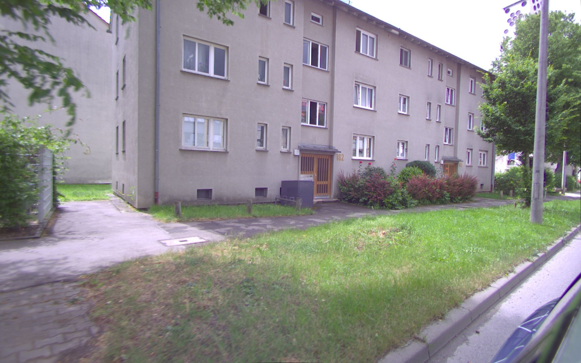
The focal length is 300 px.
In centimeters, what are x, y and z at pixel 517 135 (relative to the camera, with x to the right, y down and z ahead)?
(859, -154, 1117)

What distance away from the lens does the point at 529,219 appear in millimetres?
8377

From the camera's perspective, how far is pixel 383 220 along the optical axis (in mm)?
6980

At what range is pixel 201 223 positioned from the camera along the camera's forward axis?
761cm

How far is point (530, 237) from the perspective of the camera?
6.15 metres

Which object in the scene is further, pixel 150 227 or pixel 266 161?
pixel 266 161

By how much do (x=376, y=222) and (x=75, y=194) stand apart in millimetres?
12976

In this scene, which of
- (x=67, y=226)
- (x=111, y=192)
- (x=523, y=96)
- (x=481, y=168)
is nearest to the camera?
(x=67, y=226)

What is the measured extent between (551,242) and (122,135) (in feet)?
48.1

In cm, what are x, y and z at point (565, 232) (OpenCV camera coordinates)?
(700, 132, 753)

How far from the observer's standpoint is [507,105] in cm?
1133

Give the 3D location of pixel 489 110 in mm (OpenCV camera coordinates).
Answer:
(7852, -2519, 11640)

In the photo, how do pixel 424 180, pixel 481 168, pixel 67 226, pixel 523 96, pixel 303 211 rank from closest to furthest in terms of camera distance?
pixel 67 226, pixel 303 211, pixel 523 96, pixel 424 180, pixel 481 168

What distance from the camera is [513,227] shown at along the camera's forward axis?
23.9ft

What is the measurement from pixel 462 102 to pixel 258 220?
19.5 m

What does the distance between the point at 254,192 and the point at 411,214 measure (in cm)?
604

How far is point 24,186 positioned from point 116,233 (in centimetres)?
284

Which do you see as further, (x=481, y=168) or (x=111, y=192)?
(x=481, y=168)

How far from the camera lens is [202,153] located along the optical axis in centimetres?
1082

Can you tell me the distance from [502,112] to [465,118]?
11.6m

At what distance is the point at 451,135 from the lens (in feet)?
70.9

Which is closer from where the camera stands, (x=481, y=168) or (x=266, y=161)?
(x=266, y=161)

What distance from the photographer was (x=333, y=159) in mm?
14452
